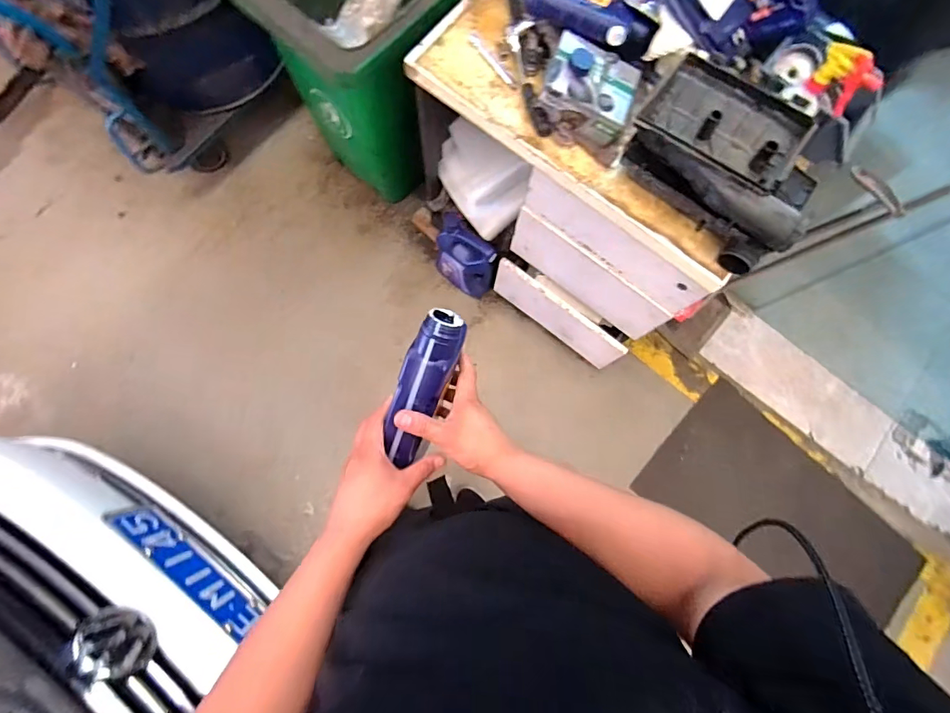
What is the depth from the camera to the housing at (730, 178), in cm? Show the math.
Edges: (656, 87), (803, 234)
True size across the view ≈ 38.6 cm
Size in pixels = sqrt((803 - 656)^2 + (234 - 87)^2) = 208 px
Focal length ≈ 450 px
Depth = focal length * true size / size in pixels = 450 * 38.6 / 208 = 83.5 cm
